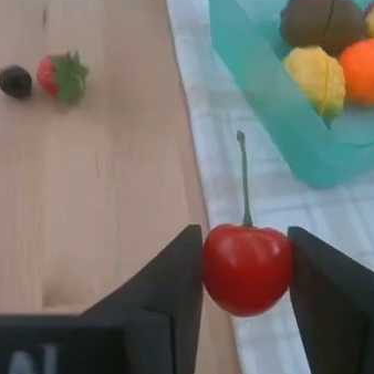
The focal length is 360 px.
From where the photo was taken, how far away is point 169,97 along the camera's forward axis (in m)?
0.285

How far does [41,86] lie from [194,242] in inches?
9.63

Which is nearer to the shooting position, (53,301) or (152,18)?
(53,301)

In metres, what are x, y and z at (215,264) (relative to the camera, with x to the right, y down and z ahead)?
(0.007, 0.020, 0.092)

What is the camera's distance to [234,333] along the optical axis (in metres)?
0.205

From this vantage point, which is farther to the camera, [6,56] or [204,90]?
[6,56]

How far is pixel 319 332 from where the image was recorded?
78 mm

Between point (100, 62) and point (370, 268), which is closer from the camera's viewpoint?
point (370, 268)

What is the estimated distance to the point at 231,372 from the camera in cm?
19.5

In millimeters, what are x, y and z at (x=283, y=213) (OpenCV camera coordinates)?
(66, 17, 237)

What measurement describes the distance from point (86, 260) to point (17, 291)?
42mm

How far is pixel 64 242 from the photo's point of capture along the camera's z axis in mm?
229

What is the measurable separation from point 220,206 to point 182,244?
0.145 meters

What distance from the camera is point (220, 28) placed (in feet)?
0.901

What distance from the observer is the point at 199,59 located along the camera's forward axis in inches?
11.59

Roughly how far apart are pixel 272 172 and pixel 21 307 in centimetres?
18.0

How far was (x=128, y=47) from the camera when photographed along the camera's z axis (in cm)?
31.0
